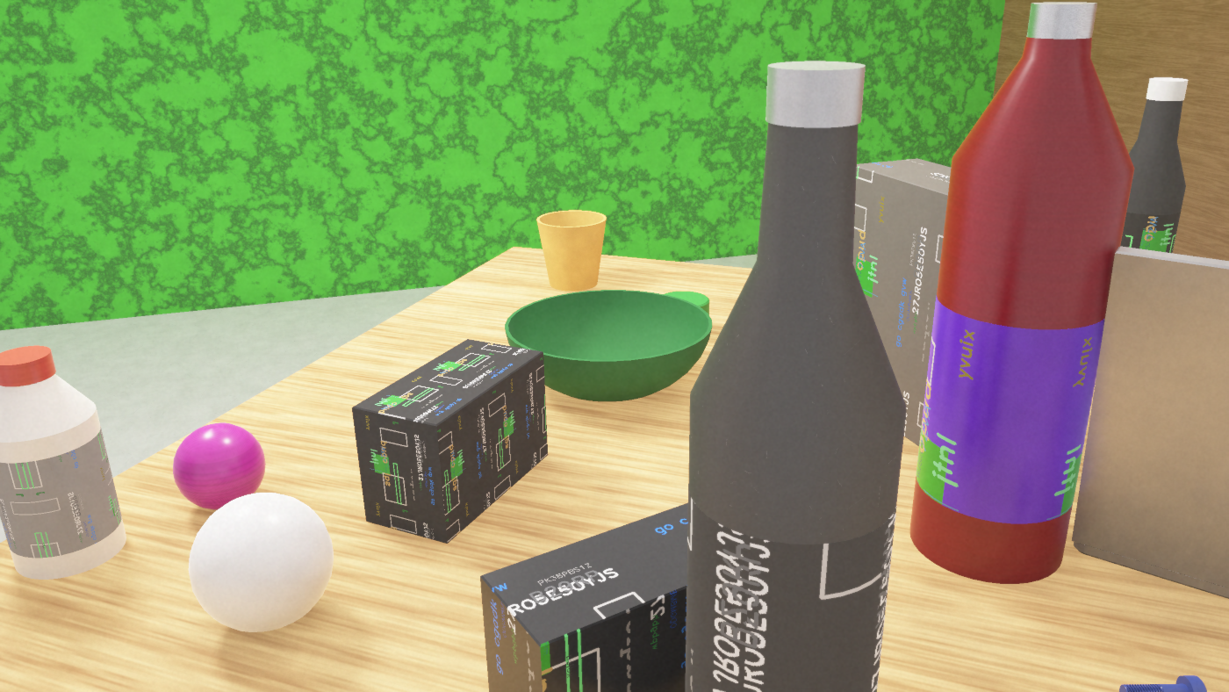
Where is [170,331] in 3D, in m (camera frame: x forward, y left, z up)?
(3.274, 1.515, 0.049)

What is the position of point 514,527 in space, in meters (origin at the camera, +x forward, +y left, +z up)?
(0.611, 0.064, -0.116)

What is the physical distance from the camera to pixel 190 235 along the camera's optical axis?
3.38 metres

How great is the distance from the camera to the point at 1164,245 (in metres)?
0.88

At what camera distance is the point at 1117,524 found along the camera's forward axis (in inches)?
21.66

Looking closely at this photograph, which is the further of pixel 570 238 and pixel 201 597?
pixel 570 238

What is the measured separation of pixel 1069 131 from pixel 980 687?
10.81 inches

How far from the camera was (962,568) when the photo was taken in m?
0.55

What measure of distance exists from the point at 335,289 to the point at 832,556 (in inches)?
136.35

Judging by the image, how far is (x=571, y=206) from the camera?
374.1 centimetres

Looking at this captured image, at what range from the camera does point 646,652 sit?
0.43 m

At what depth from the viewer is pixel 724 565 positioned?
337 millimetres

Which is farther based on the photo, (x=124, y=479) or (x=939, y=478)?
(x=124, y=479)

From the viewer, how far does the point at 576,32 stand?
351.4cm

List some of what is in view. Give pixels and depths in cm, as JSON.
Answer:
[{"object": "bowl", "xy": [612, 338], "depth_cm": 87.3}, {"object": "box", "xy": [451, 437], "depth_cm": 58.0}]

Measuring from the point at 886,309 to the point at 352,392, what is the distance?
44.1cm

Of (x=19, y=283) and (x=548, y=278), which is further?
(x=19, y=283)

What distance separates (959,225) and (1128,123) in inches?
135.52
